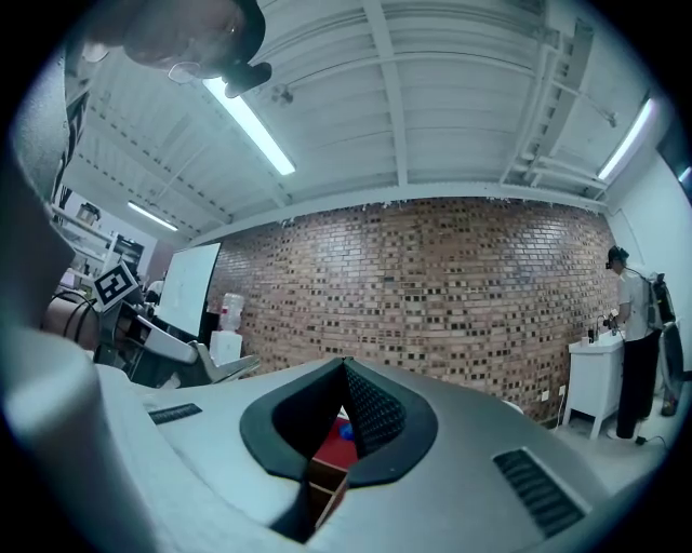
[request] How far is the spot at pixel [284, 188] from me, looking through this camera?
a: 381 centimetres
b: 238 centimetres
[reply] b
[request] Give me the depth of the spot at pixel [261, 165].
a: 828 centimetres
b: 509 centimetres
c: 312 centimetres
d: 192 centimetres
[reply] d
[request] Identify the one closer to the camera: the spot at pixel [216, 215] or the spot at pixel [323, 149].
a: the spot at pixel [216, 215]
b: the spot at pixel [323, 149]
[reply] b
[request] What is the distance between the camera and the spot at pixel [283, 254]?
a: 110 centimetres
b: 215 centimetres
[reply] b
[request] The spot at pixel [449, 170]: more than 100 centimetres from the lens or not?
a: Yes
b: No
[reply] a
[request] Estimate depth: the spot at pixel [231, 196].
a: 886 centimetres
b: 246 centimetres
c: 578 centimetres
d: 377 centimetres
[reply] b
